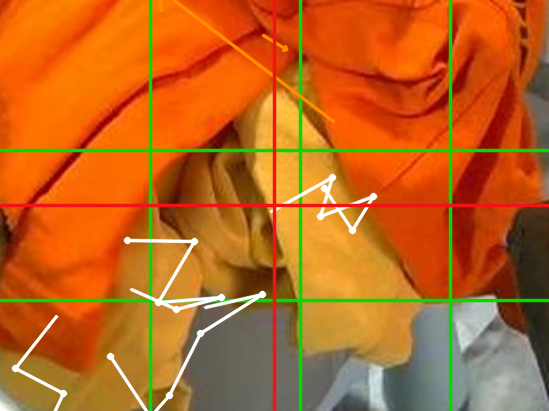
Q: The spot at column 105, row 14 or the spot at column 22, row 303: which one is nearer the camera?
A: Closer: the spot at column 22, row 303
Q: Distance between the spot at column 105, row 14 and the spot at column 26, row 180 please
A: I'd say 65 millimetres.
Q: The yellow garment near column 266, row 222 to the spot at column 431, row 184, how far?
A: Roughly 55 millimetres in a straight line.
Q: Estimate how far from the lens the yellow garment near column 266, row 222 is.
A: The camera is 262 millimetres from the yellow garment near column 266, row 222.
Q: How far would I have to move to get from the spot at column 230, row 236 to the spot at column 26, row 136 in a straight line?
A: Approximately 71 millimetres.
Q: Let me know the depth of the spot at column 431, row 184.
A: The depth is 245 millimetres.
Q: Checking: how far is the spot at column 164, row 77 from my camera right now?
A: I'd say 249 millimetres.
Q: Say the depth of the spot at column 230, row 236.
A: The spot at column 230, row 236 sits about 257 millimetres away.
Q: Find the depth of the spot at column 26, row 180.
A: About 235 millimetres from the camera.
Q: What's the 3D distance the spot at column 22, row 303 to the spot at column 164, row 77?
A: The distance is about 82 millimetres.
